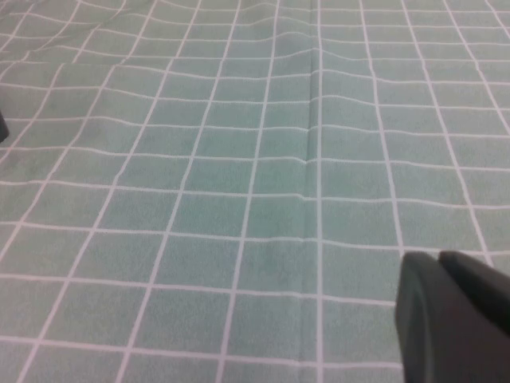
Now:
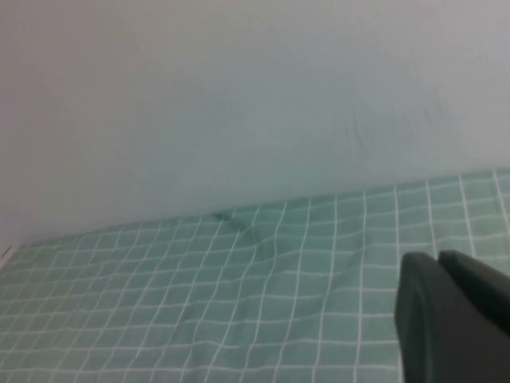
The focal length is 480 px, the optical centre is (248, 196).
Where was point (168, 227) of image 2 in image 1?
out of view
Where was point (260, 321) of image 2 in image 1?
[11, 34]
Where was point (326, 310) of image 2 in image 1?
[98, 29]
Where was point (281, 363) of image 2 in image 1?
[24, 63]
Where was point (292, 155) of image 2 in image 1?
out of view
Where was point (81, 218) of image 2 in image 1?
out of view
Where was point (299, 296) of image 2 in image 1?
[70, 19]
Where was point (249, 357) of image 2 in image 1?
out of view
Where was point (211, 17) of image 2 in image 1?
out of view
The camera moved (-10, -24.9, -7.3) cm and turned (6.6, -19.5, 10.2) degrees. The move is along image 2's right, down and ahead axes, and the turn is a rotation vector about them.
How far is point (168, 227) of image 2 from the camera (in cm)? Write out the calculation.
Same point in image 1: out of view, so can't triangulate
Depth ≈ 94.8 cm
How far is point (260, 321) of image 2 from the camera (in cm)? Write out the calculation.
Same point in image 1: (11, 34)
Lens distortion: small
With the camera's turn undone = (11, 34) rotated by (-6.6, 19.5, -10.2) degrees = (177, 132)
Shift in y = 132 − 321 = -189 px
Pixels from centre = 132 − 196 = -64 px
Depth = (focal length × move down − pixels from centre × move ahead) ÷ shift = (480 × (-24.9) − (-64) × (-7.3)) ÷ (-189) = (-11952 − 467.2) ÷ (-189) = -12419.2 ÷ (-189) = 65.7 cm
